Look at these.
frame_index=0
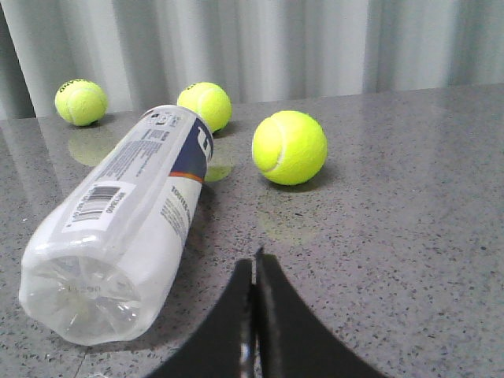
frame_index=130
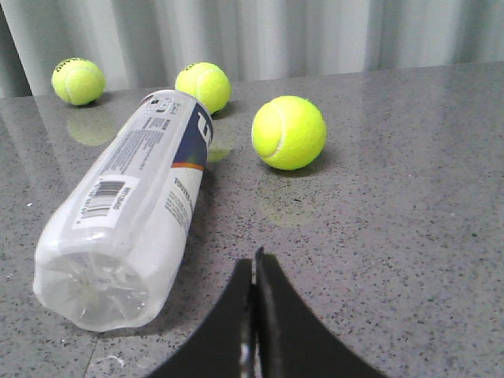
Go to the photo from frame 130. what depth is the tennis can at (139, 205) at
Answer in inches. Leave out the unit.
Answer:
8.1
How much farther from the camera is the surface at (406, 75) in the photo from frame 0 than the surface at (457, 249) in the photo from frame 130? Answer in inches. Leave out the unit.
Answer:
15.7
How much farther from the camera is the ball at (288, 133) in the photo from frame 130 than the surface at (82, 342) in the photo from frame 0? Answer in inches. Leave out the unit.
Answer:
4.7
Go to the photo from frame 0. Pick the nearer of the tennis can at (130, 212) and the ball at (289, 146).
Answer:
tennis can
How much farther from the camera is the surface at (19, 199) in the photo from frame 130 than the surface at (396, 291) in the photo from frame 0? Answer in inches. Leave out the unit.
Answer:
4.9
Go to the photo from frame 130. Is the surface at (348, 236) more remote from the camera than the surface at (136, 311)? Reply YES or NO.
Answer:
YES
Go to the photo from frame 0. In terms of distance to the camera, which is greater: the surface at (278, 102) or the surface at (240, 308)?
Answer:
surface at (278, 102)
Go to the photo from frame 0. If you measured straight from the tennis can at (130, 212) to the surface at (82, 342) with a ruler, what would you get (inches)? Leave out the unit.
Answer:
2.9
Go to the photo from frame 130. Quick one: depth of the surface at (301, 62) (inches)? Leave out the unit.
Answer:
25.4
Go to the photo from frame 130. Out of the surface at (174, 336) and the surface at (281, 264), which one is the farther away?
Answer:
surface at (281, 264)
